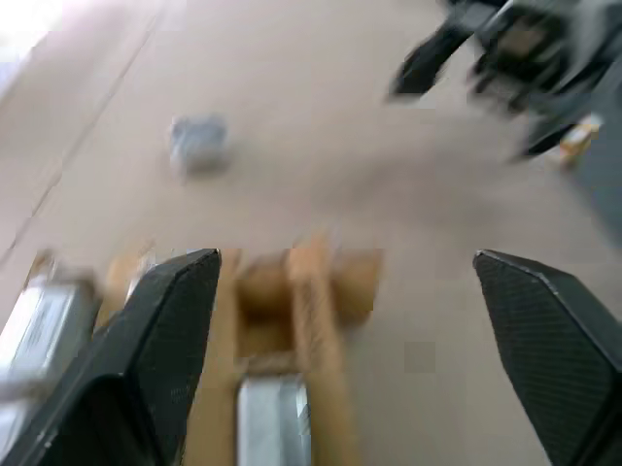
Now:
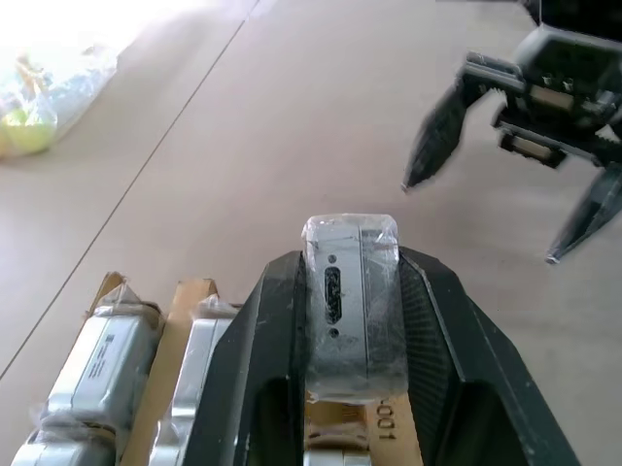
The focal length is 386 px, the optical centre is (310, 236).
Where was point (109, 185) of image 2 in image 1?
[35, 177]
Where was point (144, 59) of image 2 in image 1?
[60, 49]
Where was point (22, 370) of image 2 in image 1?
out of view
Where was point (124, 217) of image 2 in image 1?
[55, 206]
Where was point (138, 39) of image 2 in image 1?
[51, 28]
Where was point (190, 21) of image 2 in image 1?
[108, 9]
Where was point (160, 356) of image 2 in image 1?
[101, 323]
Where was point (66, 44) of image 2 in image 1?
out of view
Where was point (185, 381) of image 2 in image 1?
hidden
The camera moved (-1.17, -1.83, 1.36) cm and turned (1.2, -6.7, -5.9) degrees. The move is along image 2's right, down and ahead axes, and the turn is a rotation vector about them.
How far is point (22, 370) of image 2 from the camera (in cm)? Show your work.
Same point in image 1: out of view, so can't triangulate
Estimated depth ≈ 19.1 cm
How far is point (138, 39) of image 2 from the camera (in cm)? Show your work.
Same point in image 1: (51, 28)
Lens distortion: small
Corrected for the turn = (51, 28) rotated by (-1.2, 6.7, 5.9) degrees = (134, 30)
Parallax in y = 30 − 39 = -9 px, too small to triangulate
Estimated depth ≈ 46.0 cm
